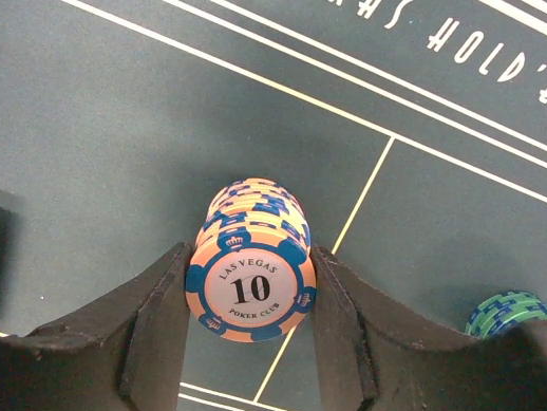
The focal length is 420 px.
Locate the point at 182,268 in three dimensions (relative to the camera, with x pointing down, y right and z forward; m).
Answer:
(0.018, -0.026, 0.119)

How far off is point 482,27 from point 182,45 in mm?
111

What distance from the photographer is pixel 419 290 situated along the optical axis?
7.73 inches

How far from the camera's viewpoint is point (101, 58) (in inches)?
5.83

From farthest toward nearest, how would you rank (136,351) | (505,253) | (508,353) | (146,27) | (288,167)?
(505,253), (288,167), (146,27), (136,351), (508,353)

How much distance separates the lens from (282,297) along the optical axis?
128 mm

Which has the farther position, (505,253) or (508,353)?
(505,253)

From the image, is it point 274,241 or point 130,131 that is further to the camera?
point 130,131

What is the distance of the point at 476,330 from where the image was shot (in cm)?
19.8

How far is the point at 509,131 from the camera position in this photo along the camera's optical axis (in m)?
0.171

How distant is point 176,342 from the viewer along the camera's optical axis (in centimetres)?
11.4

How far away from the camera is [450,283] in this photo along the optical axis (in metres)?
0.196

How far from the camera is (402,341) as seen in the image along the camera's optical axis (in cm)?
6.5

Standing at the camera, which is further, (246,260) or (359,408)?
(246,260)

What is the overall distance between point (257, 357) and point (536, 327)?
18.3 centimetres

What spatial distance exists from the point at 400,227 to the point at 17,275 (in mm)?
169

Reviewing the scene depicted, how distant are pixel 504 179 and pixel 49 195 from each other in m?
0.190

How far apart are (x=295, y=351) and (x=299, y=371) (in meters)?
0.013

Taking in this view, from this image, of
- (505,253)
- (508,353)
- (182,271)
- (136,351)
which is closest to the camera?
(508,353)

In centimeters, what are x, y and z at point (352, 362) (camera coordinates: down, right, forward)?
(3.1, 1.5, 8.3)

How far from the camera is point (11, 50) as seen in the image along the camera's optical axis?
0.144 m

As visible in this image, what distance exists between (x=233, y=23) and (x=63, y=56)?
63mm

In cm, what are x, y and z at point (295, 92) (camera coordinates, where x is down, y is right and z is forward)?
(-4.3, 0.8, 15.8)
